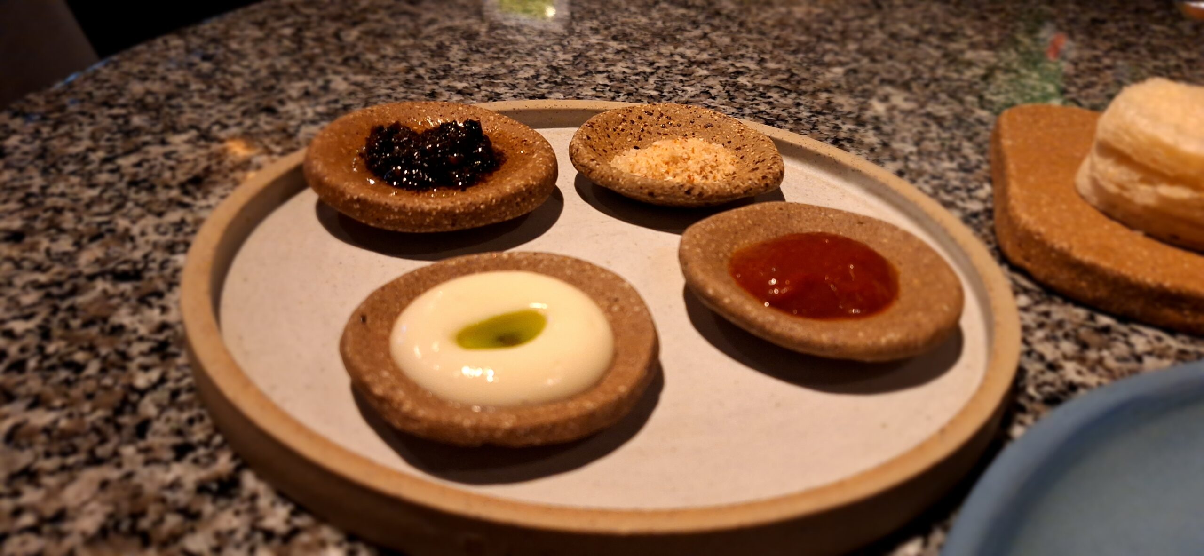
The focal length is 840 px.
- how far away is the white cream in dish near (x=512, y=365) from the camera in this shot
Roughly is fine. Answer in a sentence.
- By my estimate, the white cream in dish near (x=512, y=365) is 245 mm from the camera.
- how big is the white cream in dish near (x=512, y=365) lengthwise
Roughly is fine. Answer in a sentence.
- Taking its longest dimension, the white cream in dish near (x=512, y=365) measures about 67 mm.
- how long is the beige plate rim near (x=566, y=515)
Roughly is fine. Answer in a sentence.
- A ruler laid along the beige plate rim near (x=566, y=515) would read about 215 mm.
